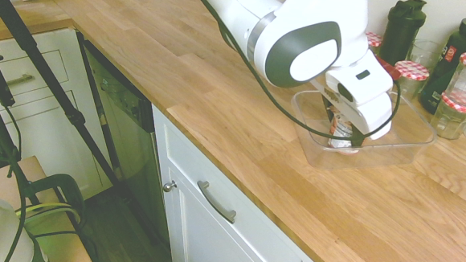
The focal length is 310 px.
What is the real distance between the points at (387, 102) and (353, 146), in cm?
16.0
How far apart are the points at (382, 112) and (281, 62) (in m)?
0.183
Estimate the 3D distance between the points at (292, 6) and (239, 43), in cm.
9.4
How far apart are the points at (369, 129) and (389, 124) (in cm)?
3.5
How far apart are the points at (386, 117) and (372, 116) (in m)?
0.027
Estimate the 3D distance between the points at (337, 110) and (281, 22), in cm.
29.2
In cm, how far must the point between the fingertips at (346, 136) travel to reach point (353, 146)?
4.0
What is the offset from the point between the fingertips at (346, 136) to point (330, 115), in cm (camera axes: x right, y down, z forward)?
-3.4, -4.2, -0.7
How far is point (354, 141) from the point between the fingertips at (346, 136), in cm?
5.6
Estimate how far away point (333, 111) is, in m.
0.615
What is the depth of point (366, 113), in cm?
44.9
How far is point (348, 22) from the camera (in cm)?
39.9
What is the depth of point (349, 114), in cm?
51.6
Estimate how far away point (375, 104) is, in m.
0.451
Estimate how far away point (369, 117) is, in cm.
45.2
